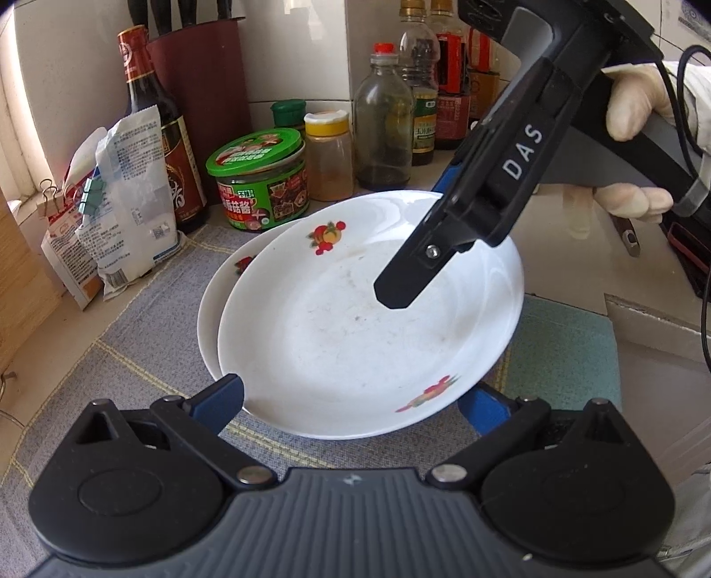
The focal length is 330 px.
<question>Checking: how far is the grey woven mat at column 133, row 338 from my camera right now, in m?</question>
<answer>0.237 m.</answer>
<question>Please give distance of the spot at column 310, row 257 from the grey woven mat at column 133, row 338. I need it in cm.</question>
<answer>17.0 cm.</answer>
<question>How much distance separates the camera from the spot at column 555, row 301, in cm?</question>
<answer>24.8 cm.</answer>
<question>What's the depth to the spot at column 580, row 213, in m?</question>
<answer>0.142 m.</answer>
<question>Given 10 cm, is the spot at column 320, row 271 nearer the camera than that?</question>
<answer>No.</answer>
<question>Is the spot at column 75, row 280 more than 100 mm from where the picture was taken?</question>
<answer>Yes.</answer>
